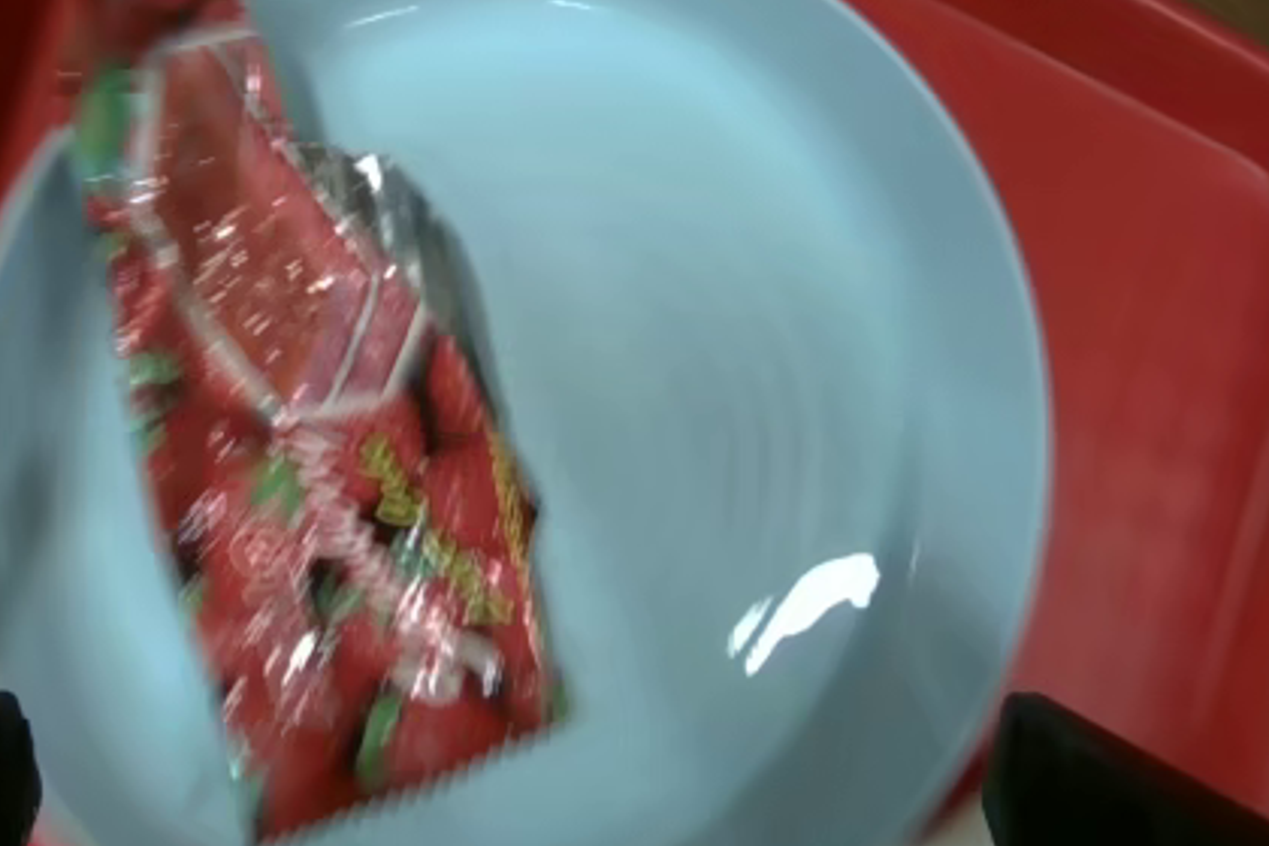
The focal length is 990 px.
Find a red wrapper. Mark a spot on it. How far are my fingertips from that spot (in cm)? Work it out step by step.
Where the fingertips would meet: pixel (509, 746), depth ≈ 9.5 cm
Red wrapper: pixel (345, 506), depth ≈ 15.7 cm
Ahead = object depth - fingertip depth = 15.7 - 9.5 = 6.2 cm
Right of the fingertips ≈ -2.7 cm
Down from the fingertips ≈ -1.7 cm
Straight-line distance = √(ahead² + right² + down²) = √(6.2² + (-2.7)² + (-1.7)²) = 7.0 cm
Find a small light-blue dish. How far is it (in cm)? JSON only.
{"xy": [693, 167], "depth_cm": 18.0}
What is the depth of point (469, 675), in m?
0.165
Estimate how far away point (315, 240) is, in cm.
15.0
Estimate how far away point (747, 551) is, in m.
0.188
